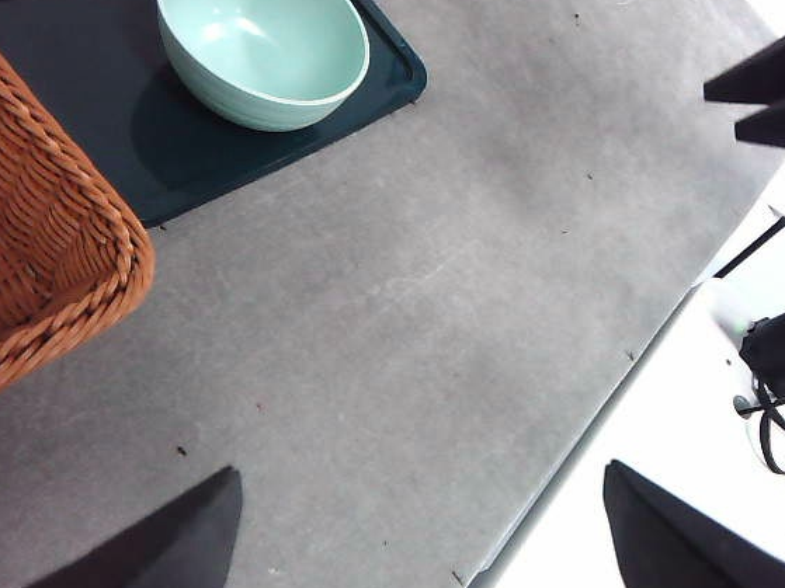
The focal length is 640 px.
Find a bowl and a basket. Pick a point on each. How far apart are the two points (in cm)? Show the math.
Bowl: pixel (263, 49), depth ≈ 42.3 cm
Basket: pixel (42, 258), depth ≈ 29.7 cm
Gap in the image plane ≈ 16.7 cm
Depth gap = 42.3 − 29.7 = 12.6 cm
Total distance = √(gap in the image plane² + depth gap²) = √(16.7² + 12.6²) = 20.9 cm
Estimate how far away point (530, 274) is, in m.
0.463
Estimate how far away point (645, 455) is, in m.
0.443
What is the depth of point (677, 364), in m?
0.496
